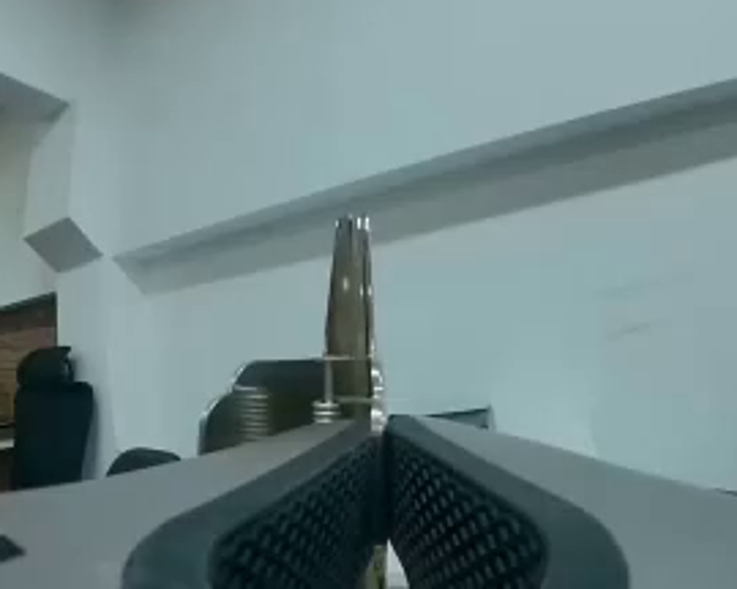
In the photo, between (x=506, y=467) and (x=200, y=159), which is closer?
(x=506, y=467)

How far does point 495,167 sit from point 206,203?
3.059ft

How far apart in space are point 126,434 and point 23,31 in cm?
170.4

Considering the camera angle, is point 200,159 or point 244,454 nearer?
point 244,454

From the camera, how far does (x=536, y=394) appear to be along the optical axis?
3.459 feet

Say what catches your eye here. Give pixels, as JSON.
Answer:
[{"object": "slim metal rod", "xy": [350, 295]}]

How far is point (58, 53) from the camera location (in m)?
1.368

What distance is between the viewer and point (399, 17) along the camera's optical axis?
3.401 feet

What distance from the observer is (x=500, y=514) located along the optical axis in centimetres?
7.2

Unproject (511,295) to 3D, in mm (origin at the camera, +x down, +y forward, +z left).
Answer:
(11, 1080, -386)

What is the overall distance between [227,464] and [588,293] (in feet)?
3.600

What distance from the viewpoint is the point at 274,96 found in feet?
3.948

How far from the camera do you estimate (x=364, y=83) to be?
3.531ft

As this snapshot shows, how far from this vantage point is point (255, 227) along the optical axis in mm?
1405

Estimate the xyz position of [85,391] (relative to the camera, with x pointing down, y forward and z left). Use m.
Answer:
(0.401, 1.414, 1.060)

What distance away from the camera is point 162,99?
142.8cm

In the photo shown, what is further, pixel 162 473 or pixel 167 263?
pixel 167 263

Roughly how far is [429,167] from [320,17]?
2.152 ft
